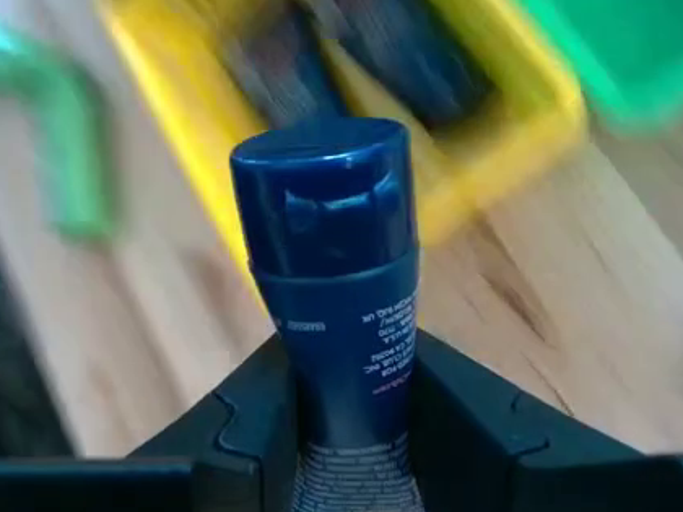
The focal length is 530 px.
Estimate how far from the lens the surface at 529,350 is. (Unit: inches) Answer in a sentence. From where the picture was taken, the surface at 529,350 is about 7.7 inches away.
Measure the straight-line distance from the surface at 399,478 to the surface at 72,104. (Unit: inches) Answer in a sentence. distance from the surface at 399,478 to the surface at 72,104 is roughly 10.4 inches
Roughly how far is the surface at 283,457 from the surface at 643,317 in the actual scene (inches)? Answer in a sentence. The Euclidean distance from the surface at 283,457 to the surface at 643,317 measures 6.0 inches.
What is the true 3D distance from the surface at 529,350 to the surface at 296,425 (inches)? Answer in a sentence. The actual distance between the surface at 529,350 and the surface at 296,425 is close to 5.2 inches.
Find the distance between the surface at 72,104 and the camera. (Unit: inches) Answer in a sentence. The camera sees the surface at 72,104 at a depth of 10.6 inches.
